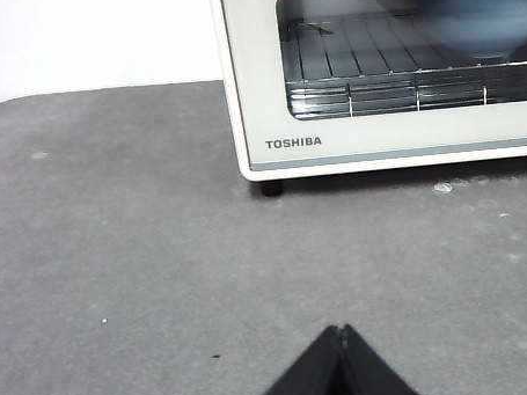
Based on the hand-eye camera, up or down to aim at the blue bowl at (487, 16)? Up.
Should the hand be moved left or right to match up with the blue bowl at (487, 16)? Right.
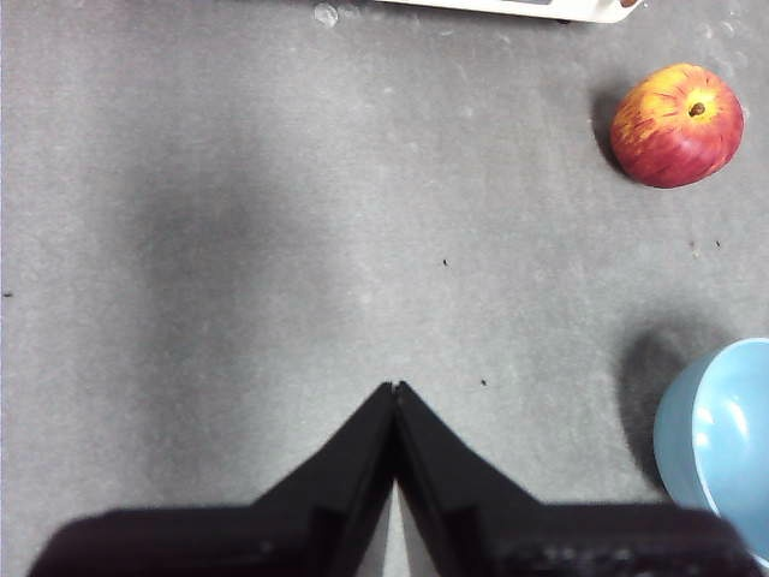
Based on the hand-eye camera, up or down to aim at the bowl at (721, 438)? Down.
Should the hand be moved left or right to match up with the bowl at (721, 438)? Right.
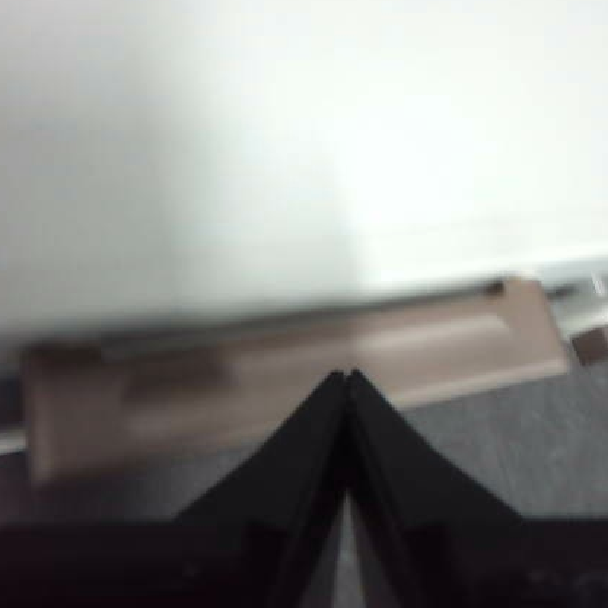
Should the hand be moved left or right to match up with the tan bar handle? Left.
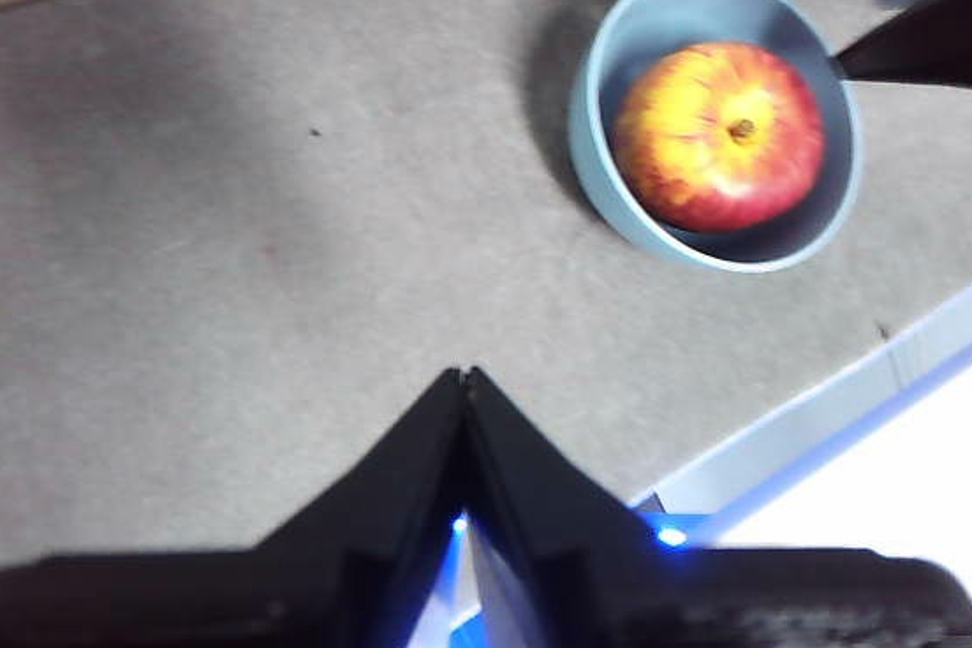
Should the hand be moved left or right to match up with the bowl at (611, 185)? Right.
